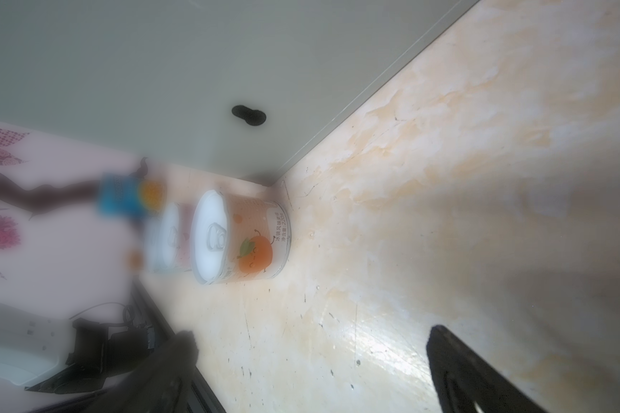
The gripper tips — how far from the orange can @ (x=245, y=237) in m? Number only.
0.109
